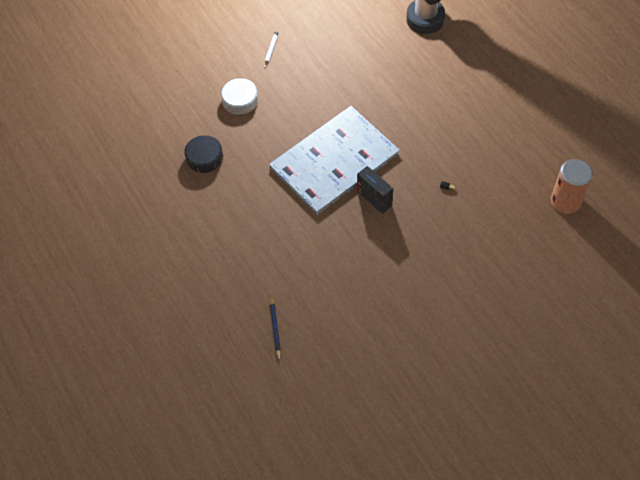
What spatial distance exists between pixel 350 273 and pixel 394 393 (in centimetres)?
27.9

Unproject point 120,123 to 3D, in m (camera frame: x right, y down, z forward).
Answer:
(-0.468, -0.273, 2.169)

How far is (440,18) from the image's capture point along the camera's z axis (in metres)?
2.246

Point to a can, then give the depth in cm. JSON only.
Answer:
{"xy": [239, 96], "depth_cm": 215.1}

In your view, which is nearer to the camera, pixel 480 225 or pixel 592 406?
pixel 592 406

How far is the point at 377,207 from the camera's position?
2020mm

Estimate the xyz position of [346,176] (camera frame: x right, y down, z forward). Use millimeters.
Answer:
(59, -141, 2055)

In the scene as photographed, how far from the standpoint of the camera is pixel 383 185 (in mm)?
1972

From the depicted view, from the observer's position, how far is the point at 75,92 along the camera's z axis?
87.37 inches

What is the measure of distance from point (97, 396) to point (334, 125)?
2.620 feet

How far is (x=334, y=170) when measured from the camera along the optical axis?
6.772ft

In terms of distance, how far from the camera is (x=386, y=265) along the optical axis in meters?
1.960

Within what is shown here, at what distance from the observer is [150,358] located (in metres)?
1.875

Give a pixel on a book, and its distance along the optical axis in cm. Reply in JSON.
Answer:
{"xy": [333, 159], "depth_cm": 207.9}

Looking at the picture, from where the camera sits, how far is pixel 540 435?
1769mm

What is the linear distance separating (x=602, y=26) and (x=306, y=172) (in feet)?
2.737

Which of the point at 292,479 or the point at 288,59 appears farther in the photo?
the point at 288,59

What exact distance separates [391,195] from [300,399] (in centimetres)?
48.2

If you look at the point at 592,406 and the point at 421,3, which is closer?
the point at 592,406
